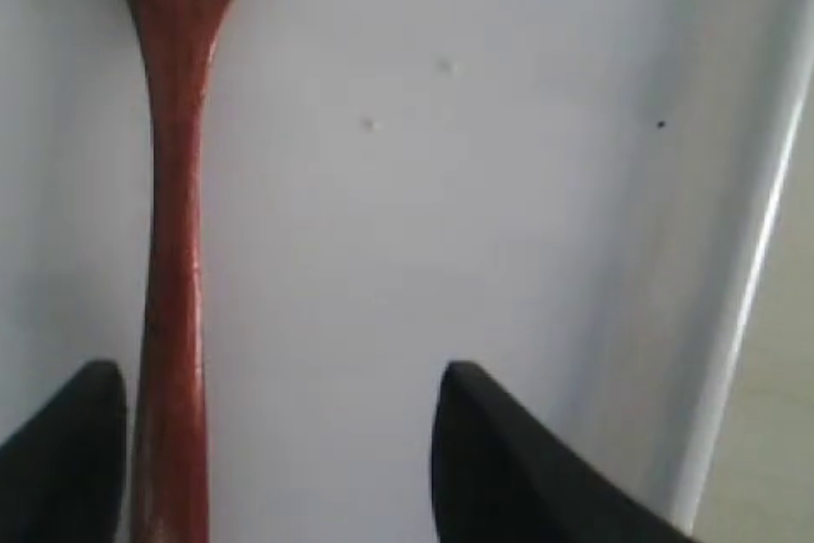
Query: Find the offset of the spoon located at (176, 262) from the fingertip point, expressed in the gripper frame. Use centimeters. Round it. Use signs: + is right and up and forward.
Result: [-2, 1, 4]
